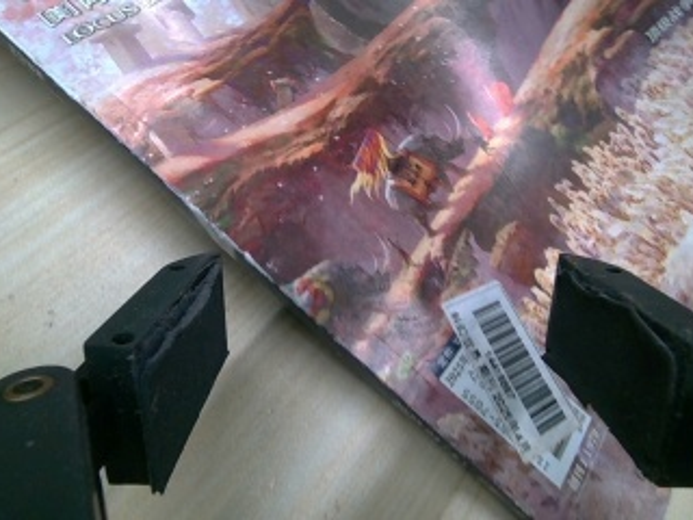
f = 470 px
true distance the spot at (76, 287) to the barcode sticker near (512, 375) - 4.2 inches
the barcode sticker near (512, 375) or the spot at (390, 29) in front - the barcode sticker near (512, 375)
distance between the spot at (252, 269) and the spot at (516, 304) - 2.5 inches
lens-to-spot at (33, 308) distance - 4.1 inches
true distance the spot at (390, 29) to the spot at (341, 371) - 4.5 inches
